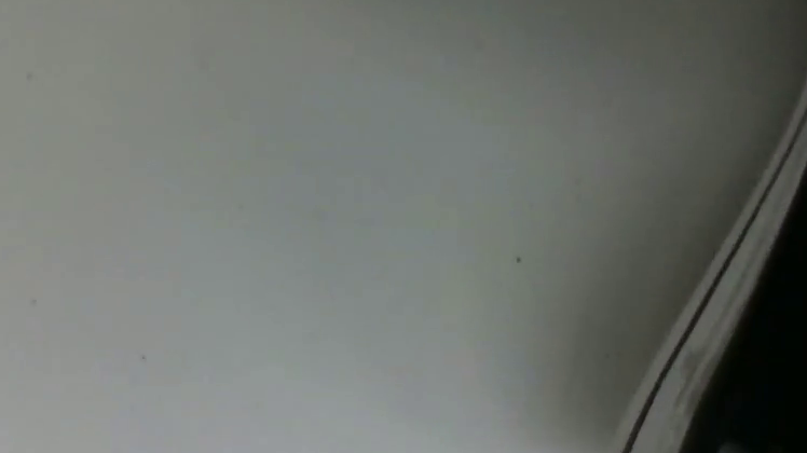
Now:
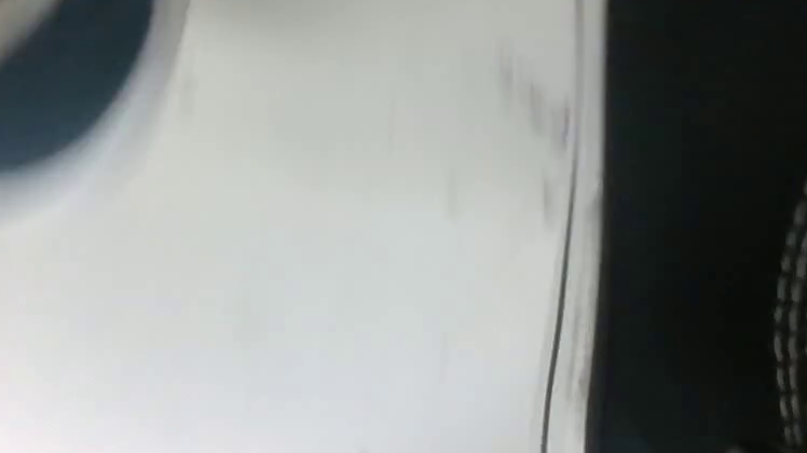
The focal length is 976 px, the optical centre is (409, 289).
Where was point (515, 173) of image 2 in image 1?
out of view
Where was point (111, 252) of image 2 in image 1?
out of view
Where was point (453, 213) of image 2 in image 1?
out of view
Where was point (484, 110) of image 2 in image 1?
out of view
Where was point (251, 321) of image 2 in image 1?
out of view
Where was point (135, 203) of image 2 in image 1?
out of view
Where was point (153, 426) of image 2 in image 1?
out of view
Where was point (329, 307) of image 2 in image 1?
out of view
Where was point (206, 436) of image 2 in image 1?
out of view
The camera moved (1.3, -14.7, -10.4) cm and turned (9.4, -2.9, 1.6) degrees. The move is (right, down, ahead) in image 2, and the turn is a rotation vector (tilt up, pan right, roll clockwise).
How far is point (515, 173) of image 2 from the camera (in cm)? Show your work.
Same point in image 1: out of view, so can't triangulate
Depth: about 28.6 cm
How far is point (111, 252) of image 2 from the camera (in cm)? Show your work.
Same point in image 1: out of view, so can't triangulate
Depth: about 28.2 cm
